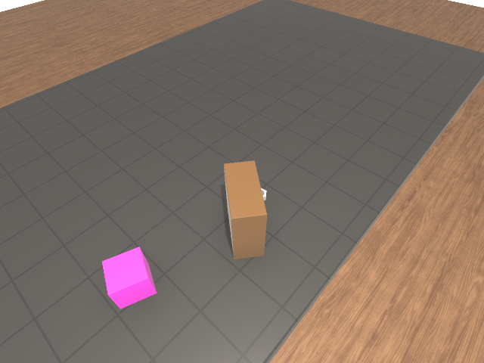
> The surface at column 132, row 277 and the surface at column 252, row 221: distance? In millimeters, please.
129
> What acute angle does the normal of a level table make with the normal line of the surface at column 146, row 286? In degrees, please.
90
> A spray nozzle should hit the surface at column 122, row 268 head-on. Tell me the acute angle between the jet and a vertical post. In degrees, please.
0
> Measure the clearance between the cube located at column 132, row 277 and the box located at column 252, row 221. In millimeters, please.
90
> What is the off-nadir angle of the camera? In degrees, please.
42
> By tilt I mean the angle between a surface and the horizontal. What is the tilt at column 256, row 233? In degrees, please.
90
